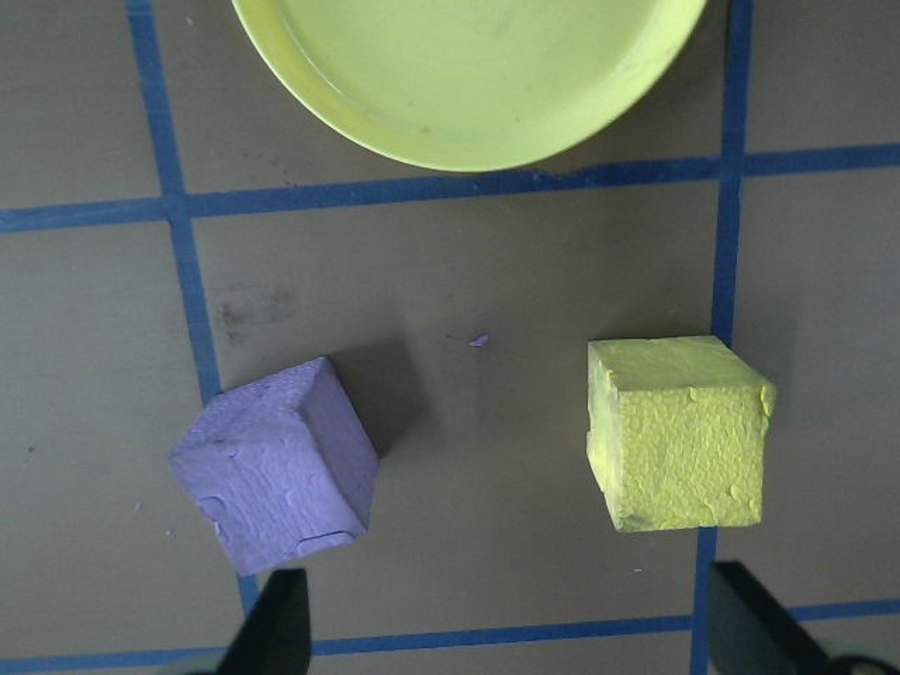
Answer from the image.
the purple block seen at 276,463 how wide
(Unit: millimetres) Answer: 75 millimetres
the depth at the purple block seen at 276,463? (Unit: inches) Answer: 9.8 inches
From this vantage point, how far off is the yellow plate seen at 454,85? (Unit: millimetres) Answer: 261 millimetres
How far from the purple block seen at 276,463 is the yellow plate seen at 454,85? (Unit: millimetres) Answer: 165 millimetres
